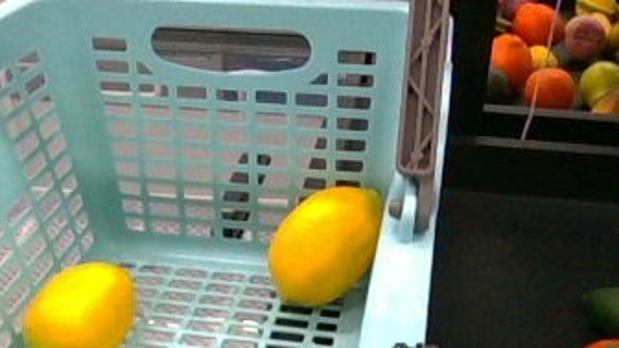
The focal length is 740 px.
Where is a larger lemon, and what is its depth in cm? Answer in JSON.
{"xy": [323, 243], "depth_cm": 44.8}
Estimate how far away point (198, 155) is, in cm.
50.5
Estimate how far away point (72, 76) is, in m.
0.48
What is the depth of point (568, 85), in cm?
112.4
